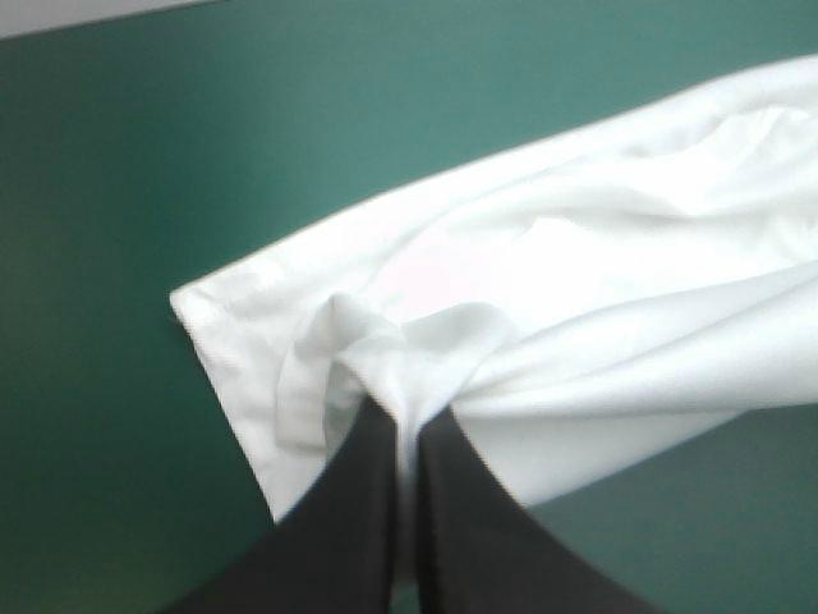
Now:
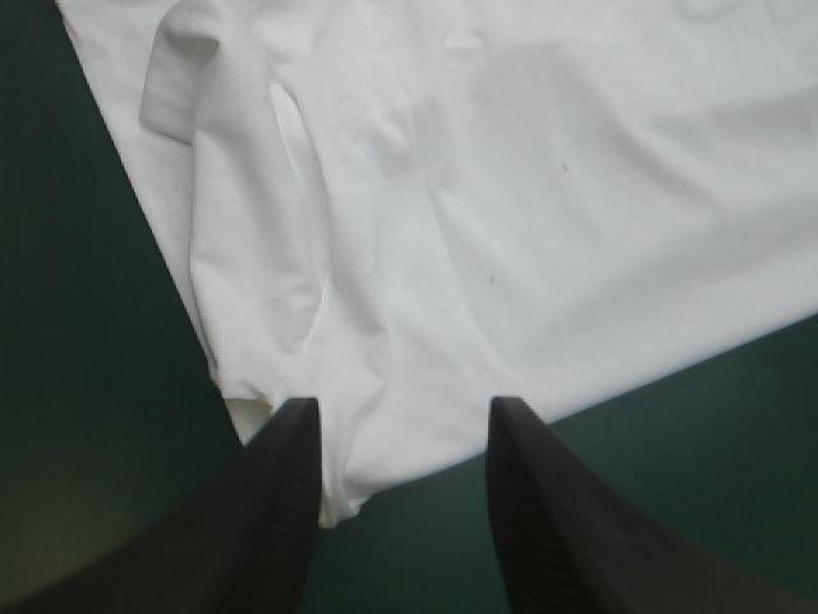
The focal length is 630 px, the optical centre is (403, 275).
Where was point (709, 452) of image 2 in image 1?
out of view
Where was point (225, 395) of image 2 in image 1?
out of view
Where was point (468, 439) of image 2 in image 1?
out of view
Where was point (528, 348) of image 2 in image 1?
out of view
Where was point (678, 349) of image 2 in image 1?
out of view
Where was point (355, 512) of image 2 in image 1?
out of view
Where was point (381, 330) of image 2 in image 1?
out of view
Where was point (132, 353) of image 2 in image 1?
out of view
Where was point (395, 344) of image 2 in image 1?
out of view
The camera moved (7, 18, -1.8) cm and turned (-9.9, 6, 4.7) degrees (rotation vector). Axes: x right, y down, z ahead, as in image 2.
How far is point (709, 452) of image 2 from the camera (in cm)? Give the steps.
In image 1: out of view, so can't triangulate
Estimated depth ≈ 33.8 cm
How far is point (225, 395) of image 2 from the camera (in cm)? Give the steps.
In image 1: out of view, so can't triangulate
Estimated depth ≈ 28.2 cm
